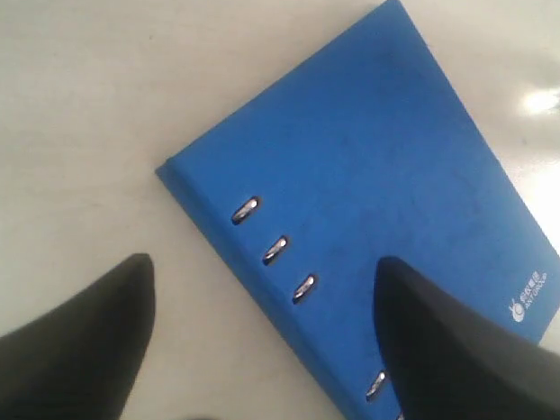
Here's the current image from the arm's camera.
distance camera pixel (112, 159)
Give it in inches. 6.5 in
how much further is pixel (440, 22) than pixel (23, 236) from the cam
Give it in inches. 3.8 in
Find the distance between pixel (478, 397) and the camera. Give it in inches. 2.8 in
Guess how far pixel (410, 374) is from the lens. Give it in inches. 4.0 in
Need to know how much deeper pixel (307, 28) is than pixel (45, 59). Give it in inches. 2.0 in
